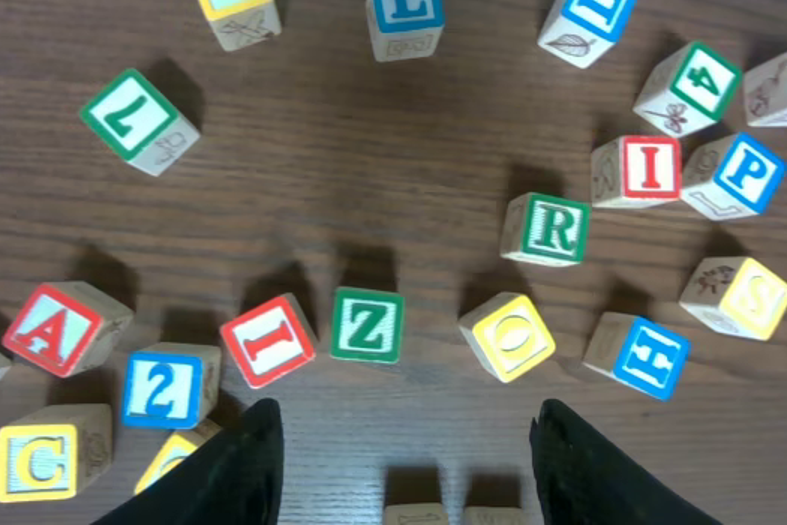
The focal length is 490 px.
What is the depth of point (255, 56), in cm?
23.7
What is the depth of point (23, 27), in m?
0.225
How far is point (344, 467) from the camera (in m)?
0.235
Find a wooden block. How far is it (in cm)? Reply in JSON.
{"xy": [56, 444], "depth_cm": 19.2}
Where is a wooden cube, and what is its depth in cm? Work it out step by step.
Pixel: (738, 297)
Opposite edges: (714, 331), (759, 263)
Size in the image = sqrt((759 - 714)**2 + (331 - 263)**2) = 82 px
Physical size ~ 4.0 cm
Depth = focal length * physical size / size in the image = 490 * 4.0 / 82 = 23.9 cm
